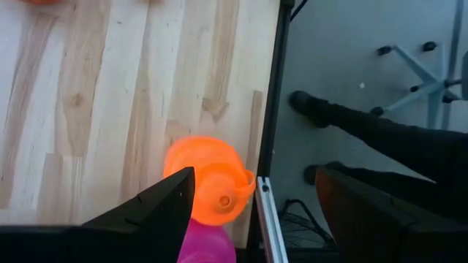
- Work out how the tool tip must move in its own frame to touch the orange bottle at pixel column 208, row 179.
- 28 mm left; 26 mm down; 39 mm forward
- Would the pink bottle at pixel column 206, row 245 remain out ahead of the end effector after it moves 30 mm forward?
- yes
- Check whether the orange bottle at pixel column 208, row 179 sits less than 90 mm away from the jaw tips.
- yes
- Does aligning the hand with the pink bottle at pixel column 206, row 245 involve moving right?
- no
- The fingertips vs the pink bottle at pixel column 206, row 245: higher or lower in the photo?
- higher
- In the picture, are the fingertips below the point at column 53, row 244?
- no
